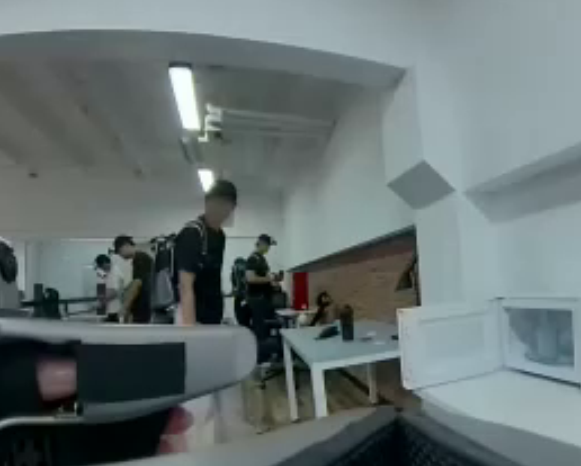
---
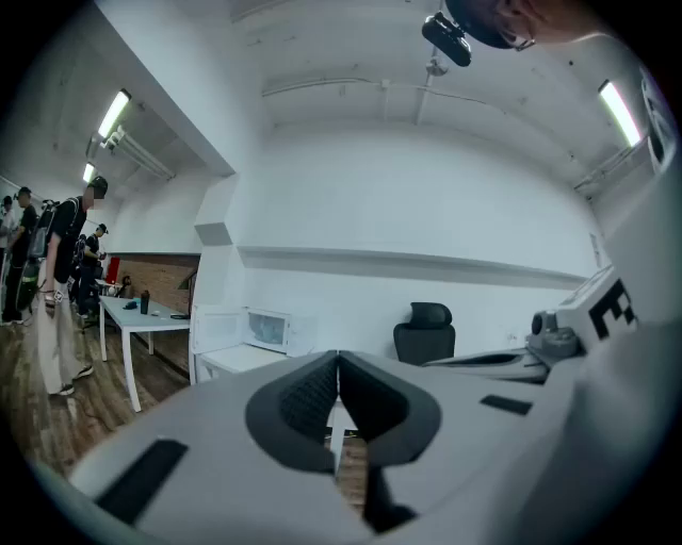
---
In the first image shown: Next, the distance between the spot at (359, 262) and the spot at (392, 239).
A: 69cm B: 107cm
A
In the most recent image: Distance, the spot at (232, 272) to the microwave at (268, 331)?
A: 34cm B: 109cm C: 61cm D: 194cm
C
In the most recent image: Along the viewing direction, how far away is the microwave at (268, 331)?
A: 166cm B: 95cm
B
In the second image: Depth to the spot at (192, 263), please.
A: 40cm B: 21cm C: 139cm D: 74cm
C
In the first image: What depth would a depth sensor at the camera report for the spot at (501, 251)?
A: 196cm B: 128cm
B
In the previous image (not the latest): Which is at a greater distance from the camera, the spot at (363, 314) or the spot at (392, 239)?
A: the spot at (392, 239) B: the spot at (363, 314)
B
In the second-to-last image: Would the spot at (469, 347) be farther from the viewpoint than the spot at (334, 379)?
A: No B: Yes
A
